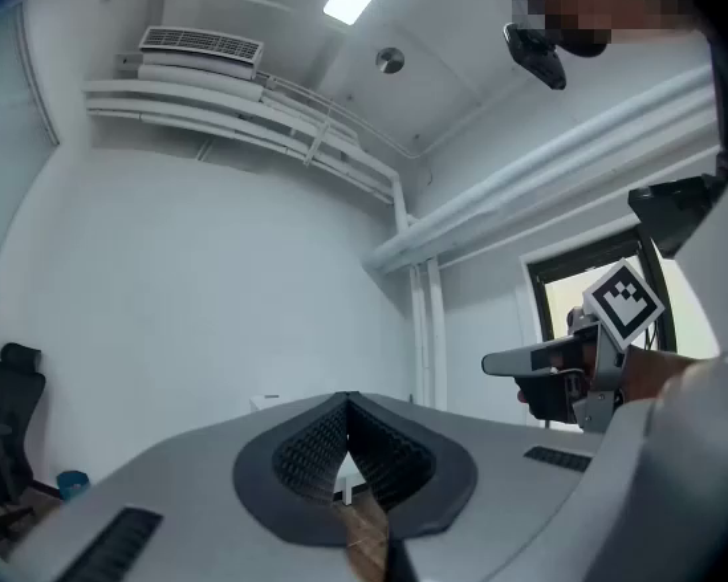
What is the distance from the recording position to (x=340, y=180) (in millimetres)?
2037

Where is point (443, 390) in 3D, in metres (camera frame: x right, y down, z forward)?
(0.595, 0.727, 1.344)

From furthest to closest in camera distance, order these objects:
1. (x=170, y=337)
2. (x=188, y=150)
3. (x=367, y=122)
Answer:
(x=367, y=122) > (x=188, y=150) > (x=170, y=337)

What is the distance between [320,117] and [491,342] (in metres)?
2.203

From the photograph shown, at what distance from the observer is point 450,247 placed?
1466 mm

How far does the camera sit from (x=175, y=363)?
0.832 metres

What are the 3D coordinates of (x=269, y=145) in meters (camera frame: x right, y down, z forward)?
(-0.725, -1.172, 1.287)

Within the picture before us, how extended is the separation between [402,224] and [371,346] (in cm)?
104.6

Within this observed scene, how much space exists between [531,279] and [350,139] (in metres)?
1.751

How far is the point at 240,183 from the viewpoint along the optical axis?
1354 mm

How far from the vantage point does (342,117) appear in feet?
4.968

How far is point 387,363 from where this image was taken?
5.752 feet

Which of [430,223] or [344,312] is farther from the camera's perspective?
[344,312]

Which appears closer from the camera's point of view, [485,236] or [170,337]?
[170,337]

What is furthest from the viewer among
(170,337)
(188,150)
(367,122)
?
(367,122)

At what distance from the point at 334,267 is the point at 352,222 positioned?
58.1 cm

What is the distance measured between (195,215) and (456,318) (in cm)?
214.7

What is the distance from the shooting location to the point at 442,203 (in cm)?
166.7

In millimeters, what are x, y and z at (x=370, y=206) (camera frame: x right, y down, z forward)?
(85, -980, 2215)

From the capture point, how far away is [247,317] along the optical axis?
116.8cm

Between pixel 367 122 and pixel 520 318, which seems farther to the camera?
pixel 367 122

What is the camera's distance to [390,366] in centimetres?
176.5

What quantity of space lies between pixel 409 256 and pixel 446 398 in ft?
3.787
